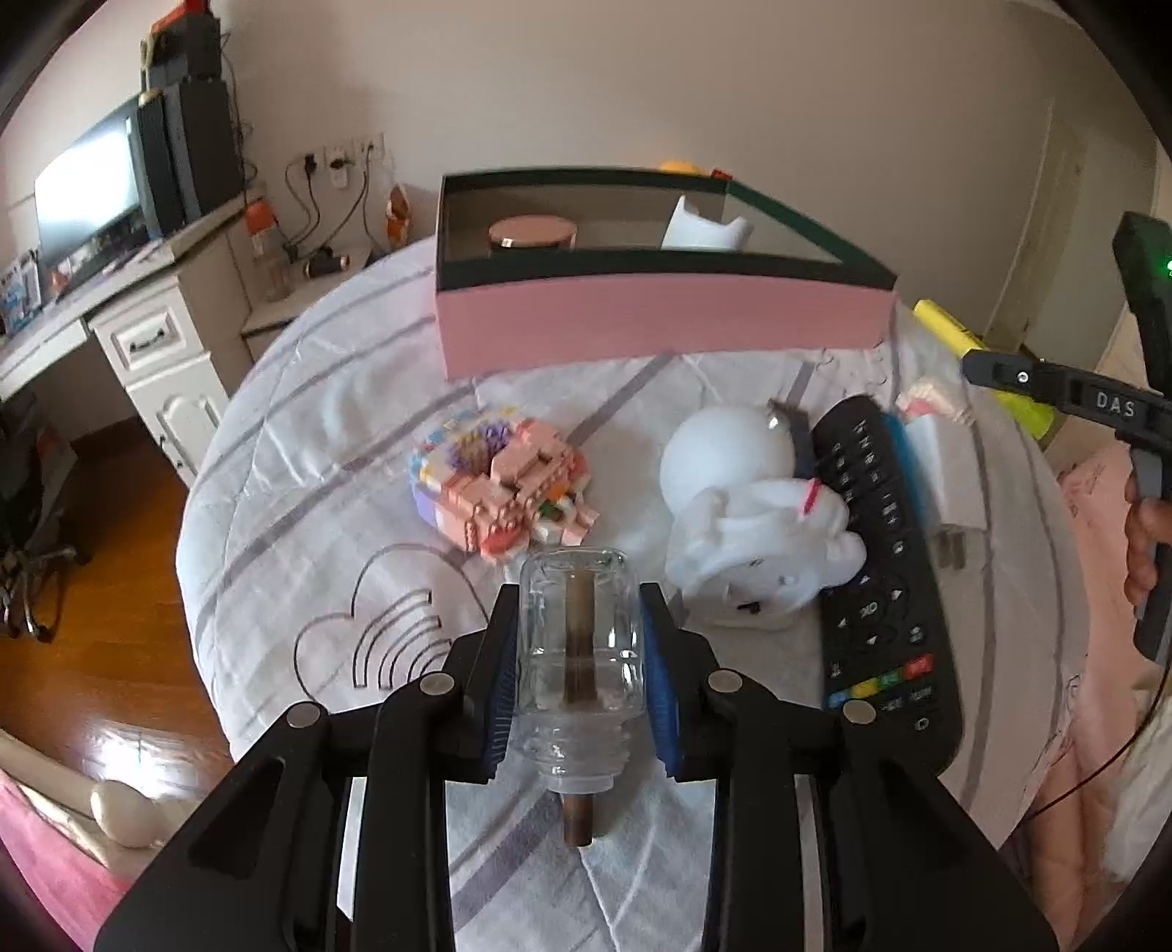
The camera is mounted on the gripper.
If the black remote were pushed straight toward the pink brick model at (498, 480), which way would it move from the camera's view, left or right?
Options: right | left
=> left
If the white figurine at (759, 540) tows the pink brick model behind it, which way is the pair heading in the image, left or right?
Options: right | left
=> right
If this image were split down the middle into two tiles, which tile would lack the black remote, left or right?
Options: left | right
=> left
